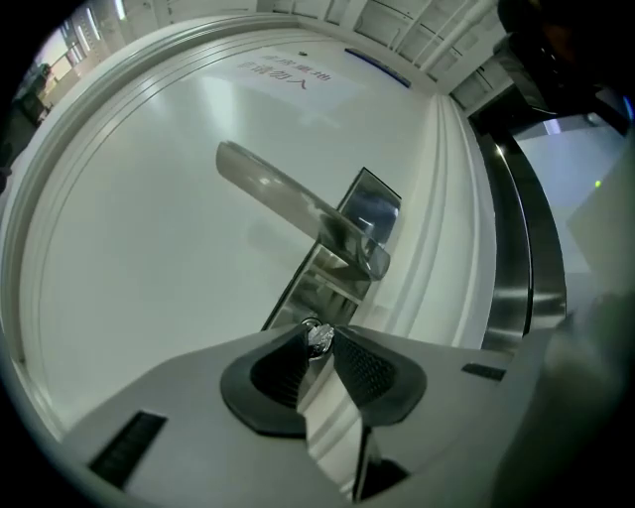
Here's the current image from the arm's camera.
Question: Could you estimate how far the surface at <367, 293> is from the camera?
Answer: 0.149 meters

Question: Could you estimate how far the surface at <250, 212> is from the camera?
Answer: 0.132 meters

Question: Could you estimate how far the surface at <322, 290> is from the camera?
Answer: 0.129 meters

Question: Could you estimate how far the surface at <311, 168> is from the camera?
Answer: 0.158 meters

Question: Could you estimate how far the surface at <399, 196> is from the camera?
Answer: 0.185 meters

